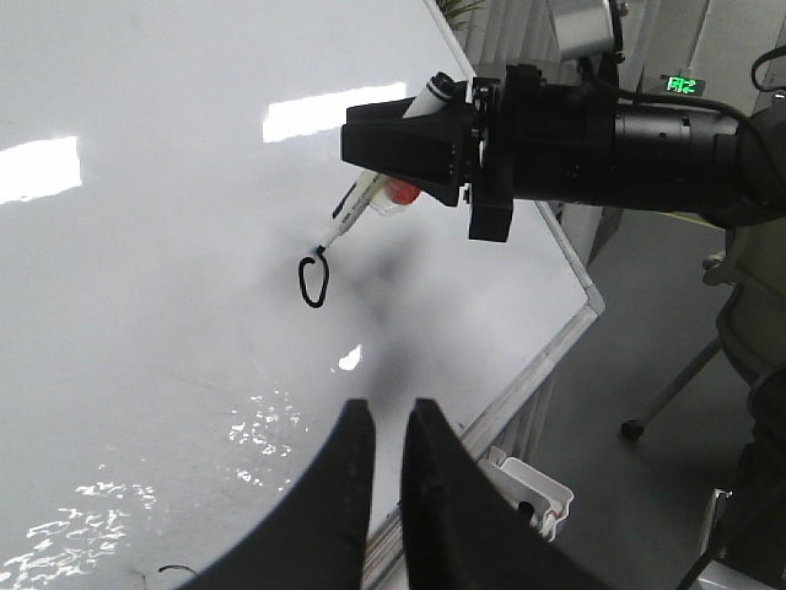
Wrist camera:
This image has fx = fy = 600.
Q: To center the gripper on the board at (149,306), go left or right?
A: left
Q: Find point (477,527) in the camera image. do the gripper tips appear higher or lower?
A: higher
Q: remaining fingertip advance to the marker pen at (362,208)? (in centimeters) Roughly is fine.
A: 27cm
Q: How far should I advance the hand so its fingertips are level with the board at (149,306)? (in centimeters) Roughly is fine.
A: 18cm
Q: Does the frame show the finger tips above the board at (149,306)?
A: no
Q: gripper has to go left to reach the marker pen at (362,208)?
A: yes
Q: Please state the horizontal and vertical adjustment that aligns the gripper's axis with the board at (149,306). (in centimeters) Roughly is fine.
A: 12cm to the left, 5cm down
